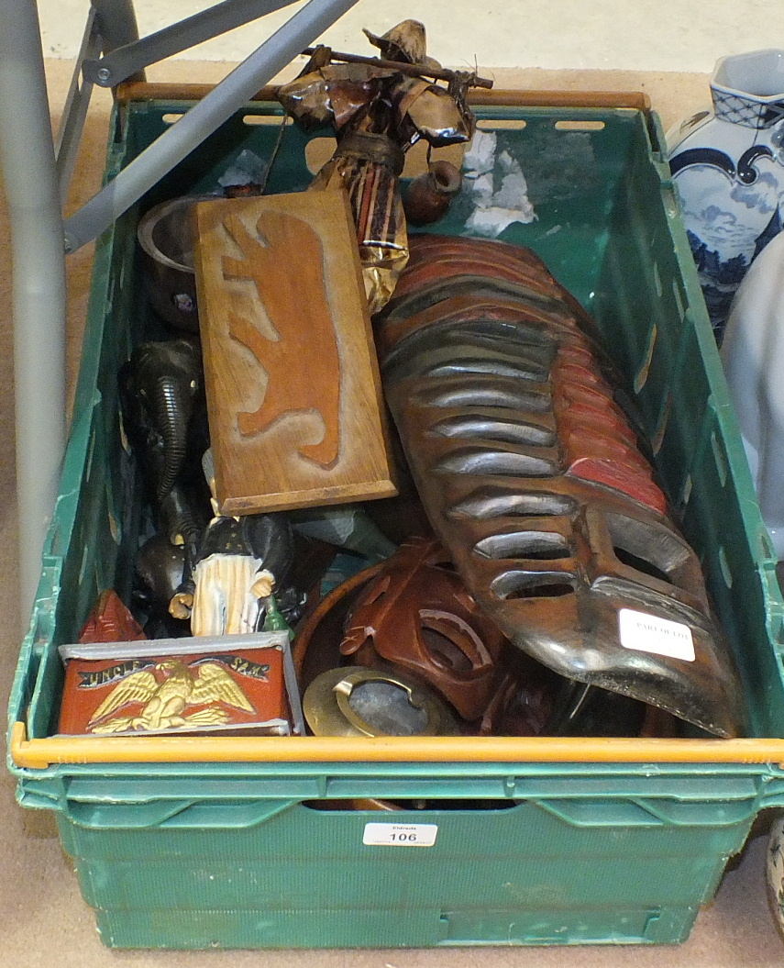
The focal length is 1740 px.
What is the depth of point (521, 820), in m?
1.138
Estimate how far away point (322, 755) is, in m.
1.080
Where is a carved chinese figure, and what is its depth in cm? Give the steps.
Position in the image: (380, 137)
Opposite edges: (373, 311), (391, 29)
Span in pixels = √((391 - 373)² + (311 - 29)²) = 283 px
Real span ≈ 22.9 cm
Depth = focal length × real span / span in pixels = 1740 × 22.9 / 283 = 140.8 cm
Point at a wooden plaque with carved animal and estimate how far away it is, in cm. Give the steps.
Position in the image: (288, 353)
Opposite edges: (267, 196), (308, 505)
Span in pixels = √((308 - 267)² + (505 - 196)²) = 312 px
Real span ≈ 23.6 cm
Depth = focal length × real span / span in pixels = 1740 × 23.6 / 312 = 131.6 cm
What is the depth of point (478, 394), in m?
1.302
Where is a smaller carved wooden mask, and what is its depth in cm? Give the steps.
Position in the image: (428, 628)
Opposite edges: (378, 573), (490, 699)
Span in pixels = √((490 - 378)² + (699 - 573)²) = 169 px
Real span ≈ 12.7 cm
Depth = focal length × real span / span in pixels = 1740 × 12.7 / 169 = 130.8 cm
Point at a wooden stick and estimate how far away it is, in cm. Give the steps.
Position in the image: (403, 67)
Opposite edges: (302, 51), (491, 84)
Span in pixels = √((491 - 302)² + (84 - 51)²) = 192 px
Real span ≈ 15.7 cm
Depth = focal length × real span / span in pixels = 1740 × 15.7 / 192 = 142.3 cm
